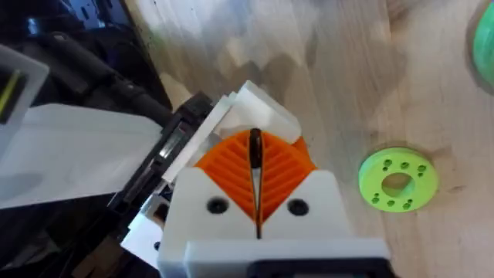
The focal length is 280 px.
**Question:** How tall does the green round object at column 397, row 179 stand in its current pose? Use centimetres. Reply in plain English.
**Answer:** Its top is 2.0 cm up.

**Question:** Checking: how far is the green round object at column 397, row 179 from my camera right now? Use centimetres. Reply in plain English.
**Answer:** Approximately 36.7 cm.

